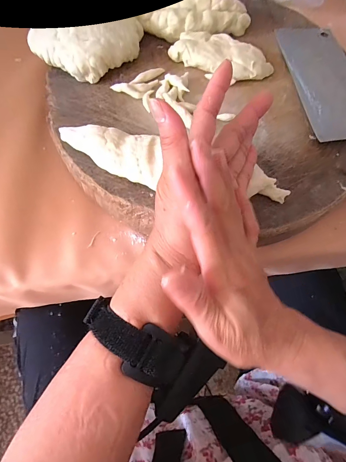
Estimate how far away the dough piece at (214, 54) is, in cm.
32.5
